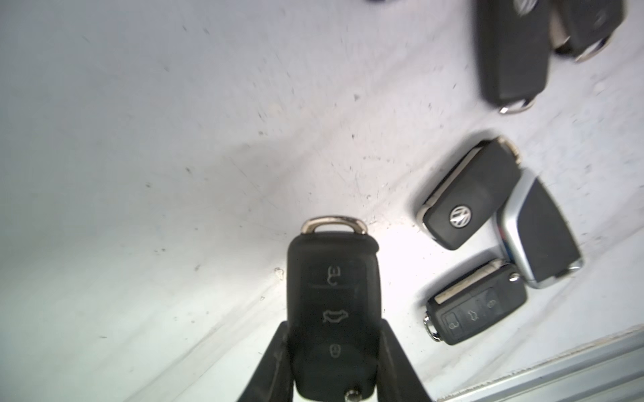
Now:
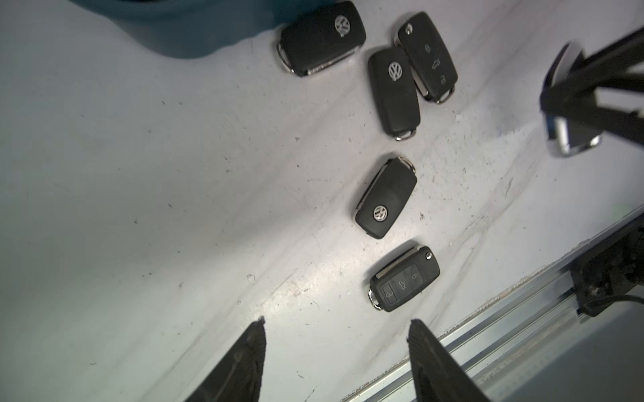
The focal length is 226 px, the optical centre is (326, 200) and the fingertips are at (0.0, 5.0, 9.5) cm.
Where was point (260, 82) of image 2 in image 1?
[314, 7]
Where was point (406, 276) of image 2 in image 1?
[478, 303]
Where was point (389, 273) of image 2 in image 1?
[455, 298]
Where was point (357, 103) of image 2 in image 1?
[449, 50]
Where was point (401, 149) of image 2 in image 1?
[502, 127]
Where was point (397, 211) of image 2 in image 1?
[484, 216]
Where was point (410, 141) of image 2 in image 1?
[519, 116]
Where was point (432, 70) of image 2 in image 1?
[585, 3]
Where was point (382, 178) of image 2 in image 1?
[471, 166]
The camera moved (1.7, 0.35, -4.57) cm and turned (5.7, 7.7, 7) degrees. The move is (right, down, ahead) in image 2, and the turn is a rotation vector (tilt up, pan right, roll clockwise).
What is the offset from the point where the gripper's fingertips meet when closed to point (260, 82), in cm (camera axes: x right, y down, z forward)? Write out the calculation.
Match in image 1: (314, 7)
Lens distortion: small
Corrected for the turn = (314, 7) rotated by (-5.7, -7.7, -7) degrees = (264, 44)
Shift in y = 44 - 82 = -38 px
Pixels from centre = 44 - 200 = -156 px
Depth = (focal length * move down - pixels from centre * move ahead) / shift = (226 * 0.35 - (-156) * (-4.57)) / (-38) = (79.1 - 712.92) / (-38) = -633.82 / (-38) = 16.7 cm
Right of the camera: about -5.0 cm
Down from the camera: about -8.2 cm
Offset = (right, down, depth) - fingertips = (-5.0, -8.2, 16.7) - (0.0, 5.0, 9.5) = (-5.0, -13.2, 7.2) cm
Between the fingers? no
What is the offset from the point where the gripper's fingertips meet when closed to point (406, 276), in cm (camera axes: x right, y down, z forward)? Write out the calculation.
Match in image 1: (478, 303)
Lens distortion: small
Corrected for the turn = (478, 303) rotated by (-5.7, -7.7, -7) degrees = (455, 304)
Shift in x = 455 - 406 = 49 px
Pixels from centre = 455 - 326 = 129 px
Depth = (focal length * move right - pixels from centre * move ahead) / shift = (226 * 1.7 - 129 * (-4.57)) / 49 = (384.2 - (-589.53)) / 49 = 973.73 / 49 = 19.9 cm
Right of the camera: about 7.0 cm
Down from the camera: about 6.2 cm
Offset = (right, down, depth) - fingertips = (7.0, 6.2, 19.9) - (0.0, 5.0, 9.5) = (7.0, 1.2, 10.4) cm
Between the fingers? no
